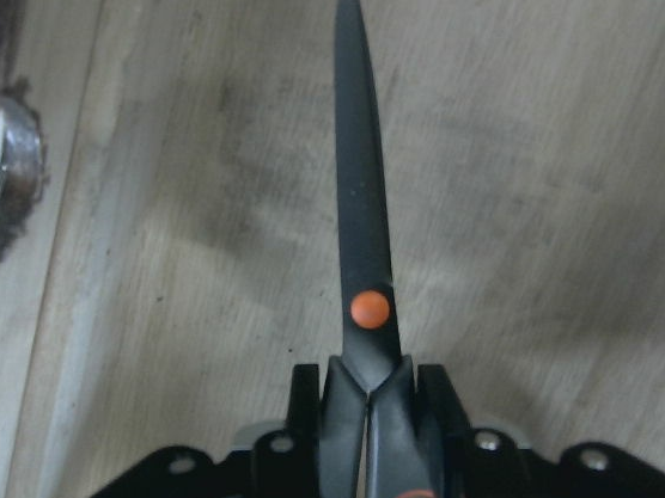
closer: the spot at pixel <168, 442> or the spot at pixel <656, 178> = the spot at pixel <656, 178>
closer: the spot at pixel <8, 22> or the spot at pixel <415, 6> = the spot at pixel <8, 22>
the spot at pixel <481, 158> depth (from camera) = 6.4 inches
